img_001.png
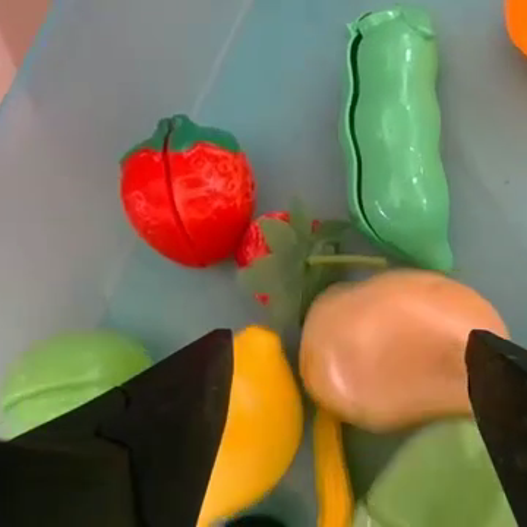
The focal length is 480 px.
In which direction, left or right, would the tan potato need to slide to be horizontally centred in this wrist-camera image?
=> left
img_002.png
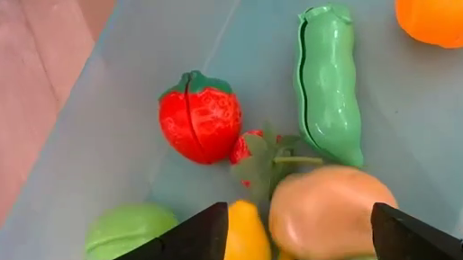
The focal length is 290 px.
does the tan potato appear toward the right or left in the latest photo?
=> right
